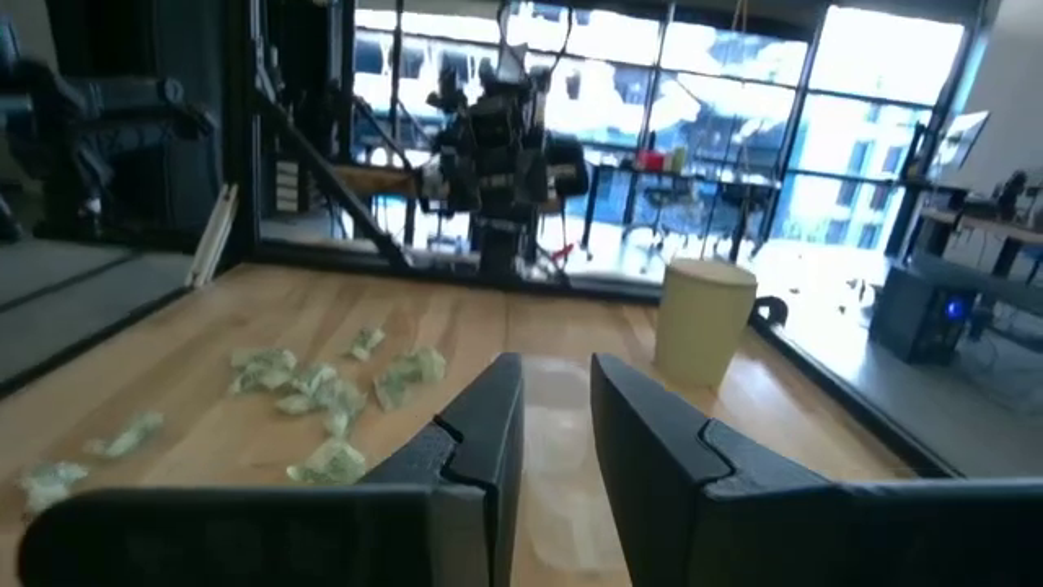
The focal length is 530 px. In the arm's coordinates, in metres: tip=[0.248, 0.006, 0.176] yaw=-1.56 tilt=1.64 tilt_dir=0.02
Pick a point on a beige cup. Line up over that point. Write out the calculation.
Beige cup: at (708, 287)
Where the gripper would land: below the image
Gap right in the image ~ 0.180 m
Gap up in the image ~ 0.393 m
Image right, in the arm's axes = (cos(yaw), sin(yaw)) = (cos(-1.56), sin(-1.56)) = (0.011, -1.000)
Image up, in the arm's axes = (-sin(yaw), cos(yaw)) = (1.000, 0.011)
Move = gap right * image right + gap up * image up = 0.180 * (0.011, -1.000) + 0.393 * (1.000, 0.011) = (0.395, -0.176) m
Target = tip + move = (0.248, 0.006) + (0.395, -0.176) = (0.643, -0.170) m
Length of the move = sqrt(0.395**2 + (-0.176)**2) = 0.432 m
Lined up before the move (within 0.02 m)? 0.432 >= 0.02, so no
